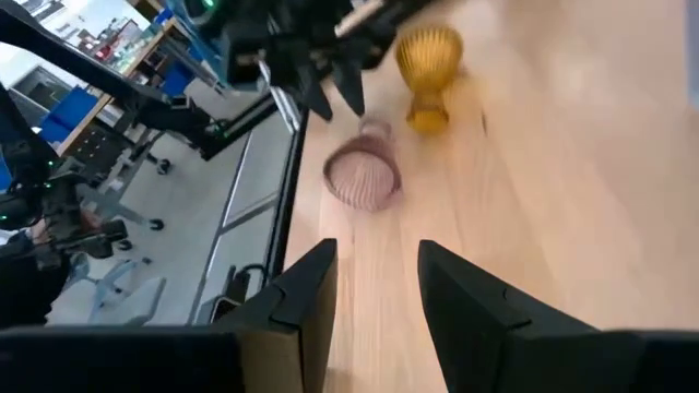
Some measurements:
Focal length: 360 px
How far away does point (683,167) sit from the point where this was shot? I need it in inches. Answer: Approximately 7.4 in
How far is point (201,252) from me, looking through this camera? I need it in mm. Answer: Approximately 2440 mm
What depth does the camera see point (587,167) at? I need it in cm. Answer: Approximately 22.1 cm
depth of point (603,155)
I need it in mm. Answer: Approximately 219 mm
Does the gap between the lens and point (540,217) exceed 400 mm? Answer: No
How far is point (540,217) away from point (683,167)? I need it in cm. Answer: Approximately 7.4 cm
